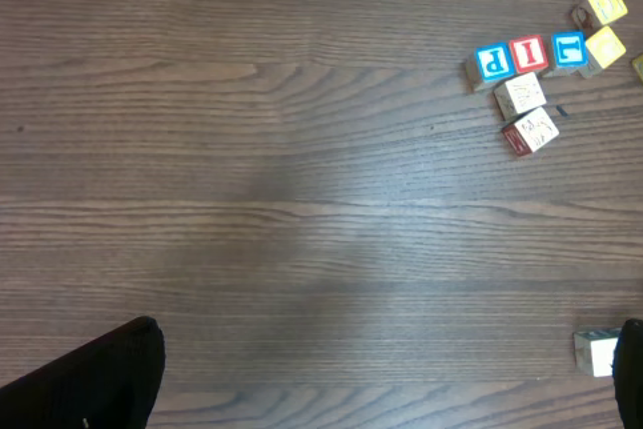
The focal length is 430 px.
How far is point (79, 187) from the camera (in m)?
0.36
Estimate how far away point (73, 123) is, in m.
0.37
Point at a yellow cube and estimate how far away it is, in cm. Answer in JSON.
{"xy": [601, 9], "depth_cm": 38.9}
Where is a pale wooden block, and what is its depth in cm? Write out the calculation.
Location: (595, 343)
Endpoints: (597, 331), (597, 376)
Size in the image = 376 − 331 = 45 px
Physical size ≈ 3.8 cm
Distance = focal length × physical size / size in the image = 430 × 3.8 / 45 = 36.3 cm
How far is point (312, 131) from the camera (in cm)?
38.6
